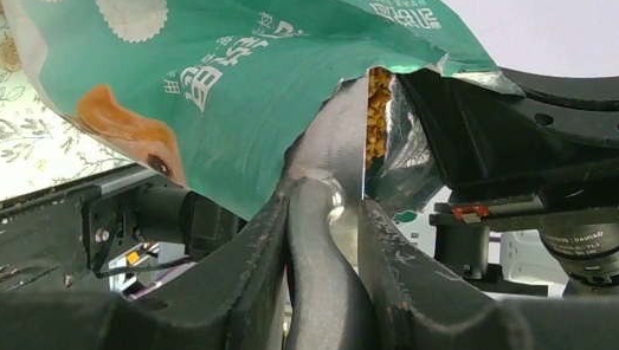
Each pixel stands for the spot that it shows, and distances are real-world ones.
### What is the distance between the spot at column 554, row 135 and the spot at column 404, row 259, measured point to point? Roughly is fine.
0.16 m

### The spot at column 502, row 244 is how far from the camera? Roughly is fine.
0.53 m

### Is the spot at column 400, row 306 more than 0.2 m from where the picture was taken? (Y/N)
N

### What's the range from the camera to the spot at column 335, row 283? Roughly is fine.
0.10 m

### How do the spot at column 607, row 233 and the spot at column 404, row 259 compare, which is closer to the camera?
the spot at column 404, row 259

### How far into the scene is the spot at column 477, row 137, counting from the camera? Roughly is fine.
0.25 m

